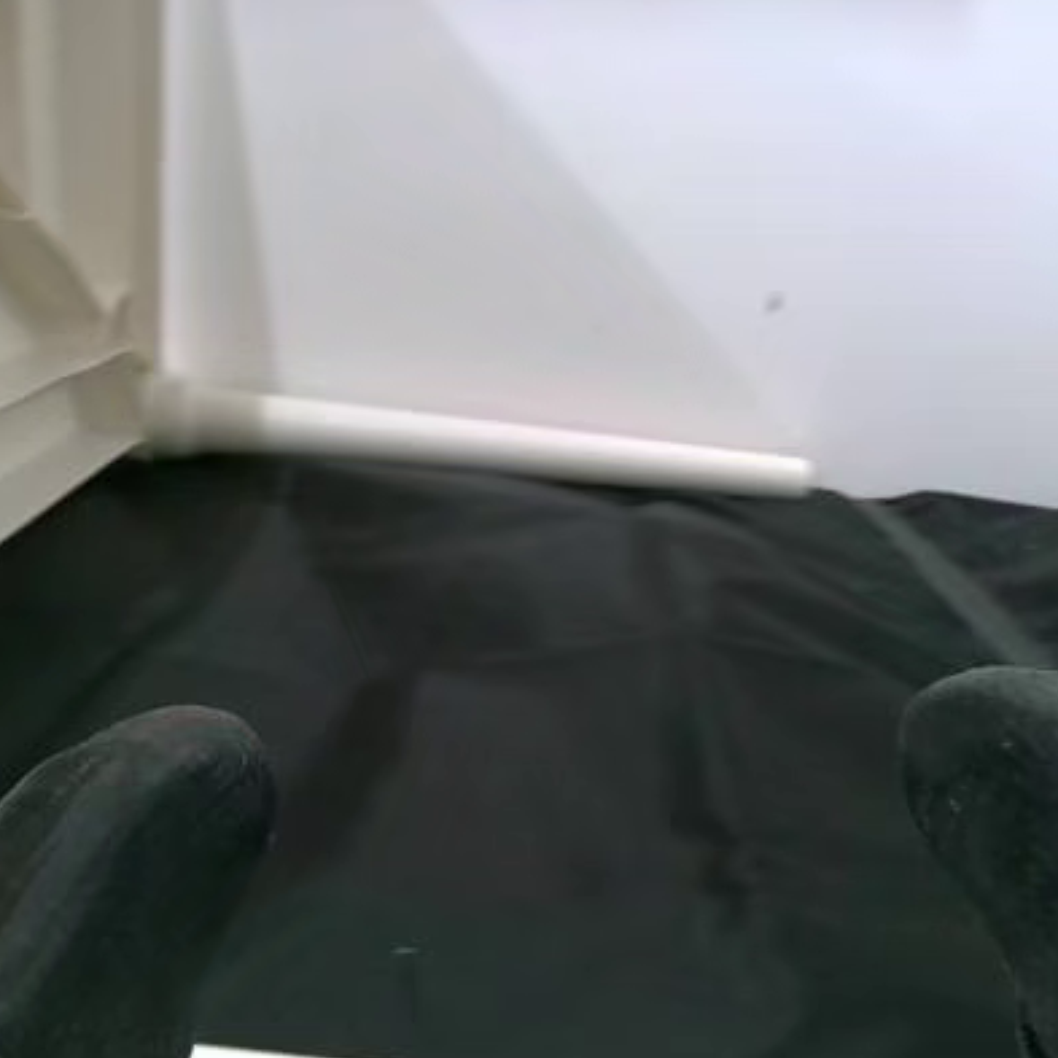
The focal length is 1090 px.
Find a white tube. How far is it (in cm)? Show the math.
Position in the image: (189, 418)
Opposite edges: (149, 414), (807, 460)
Apparent span = √((807 - 149)² + (460 - 414)²) = 660 px
True span ≈ 40.8 cm
Depth = focal length · true span / apparent span = 1090 · 40.8 / 660 = 67.4 cm
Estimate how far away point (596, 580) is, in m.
0.484
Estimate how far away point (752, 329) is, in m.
0.675
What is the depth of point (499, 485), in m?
0.631
